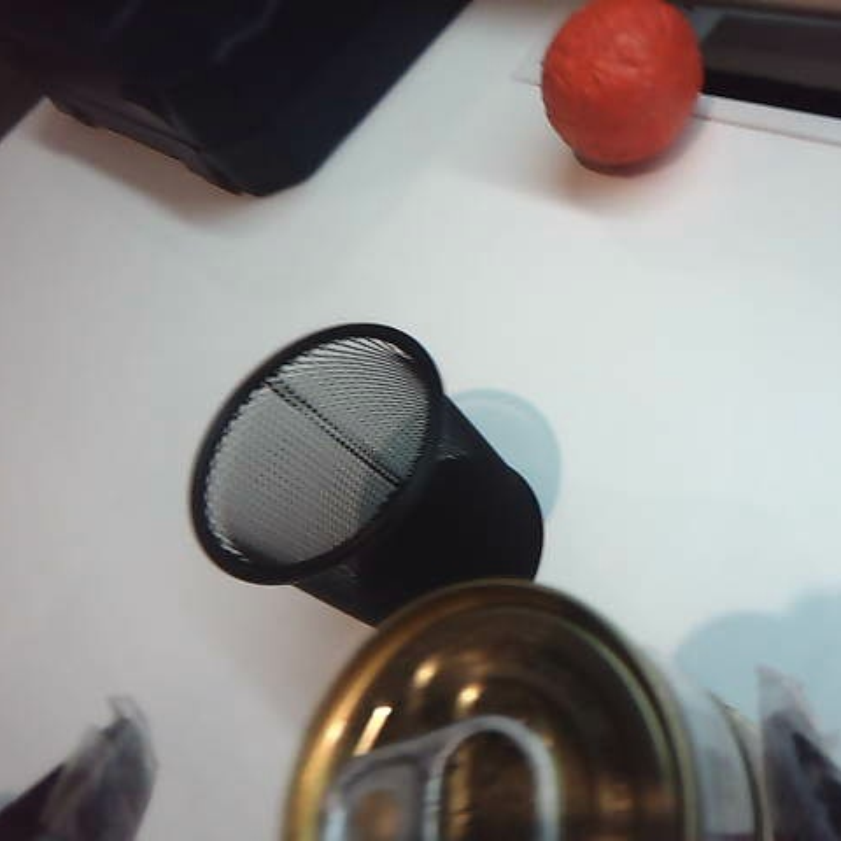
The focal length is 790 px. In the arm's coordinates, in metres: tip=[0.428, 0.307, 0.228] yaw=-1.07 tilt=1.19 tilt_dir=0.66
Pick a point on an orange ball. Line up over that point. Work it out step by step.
Orange ball: pixel (622, 65)
Spot straight below the gripper: (460, 733)
Gap right in the image ~ 0.006 m
Gap up in the image ~ 0.299 m
Image right, in the arm's axes = (cos(yaw), sin(yaw)) = (cos(-1.07), sin(-1.07)) = (0.480, -0.877)
Image up, in the arm's axes = (-sin(yaw), cos(yaw)) = (0.877, 0.480)
Move = gap right * image right + gap up * image up = 0.006 * (0.480, -0.877) + 0.299 * (0.877, 0.480) = (0.265, 0.138) m
Target = tip + move = (0.428, 0.307) + (0.265, 0.138) = (0.693, 0.445) m
Length of the move = sqrt(0.265**2 + 0.138**2) = 0.299 m
Lined up to begin with (within 0.02 m)? 0.299 >= 0.02, so no
